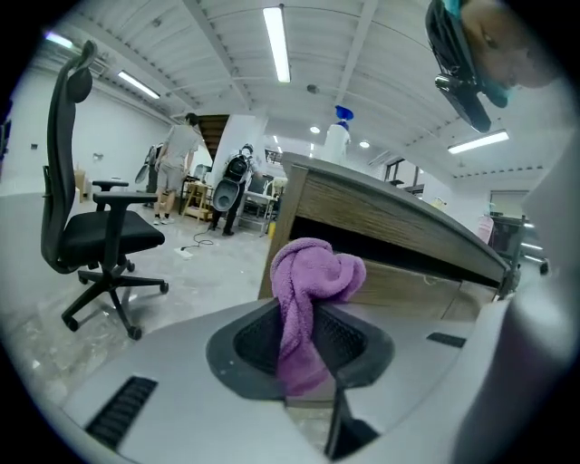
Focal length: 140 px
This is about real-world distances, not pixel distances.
The spot at (284, 316) lies at a distance from the spot at (167, 236) of about 79 inches.
Comparing the bunched purple terry cloth @ (314, 280) and the spot at (381, 116), the smaller distance from the camera belongs to the bunched purple terry cloth @ (314, 280).
The camera is separated from the spot at (297, 178) by 6 inches.
The real-world distance between the spot at (256, 264) and the bunched purple terry cloth @ (314, 280) is approximately 58 inches.
The distance between the lens and the spot at (256, 264) is 58 inches.
In this image, the depth of the spot at (195, 228) is roughly 76 inches.
Between the spot at (382, 207) and the spot at (167, 236), the one closer to the camera is the spot at (382, 207).
Relative to the camera, the spot at (284, 316) sits at a depth of 4 inches.
